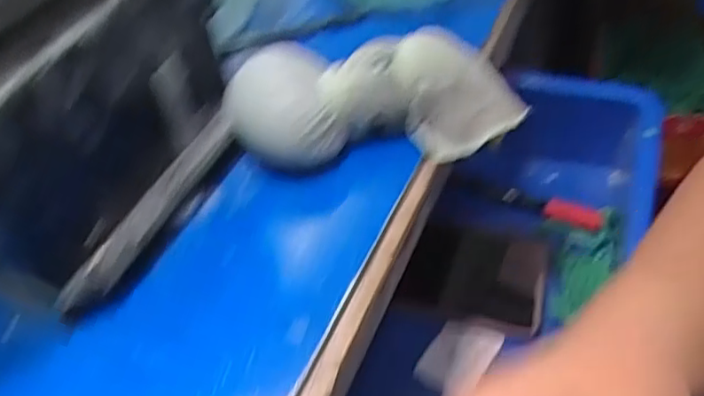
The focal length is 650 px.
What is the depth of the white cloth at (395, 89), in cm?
33.6
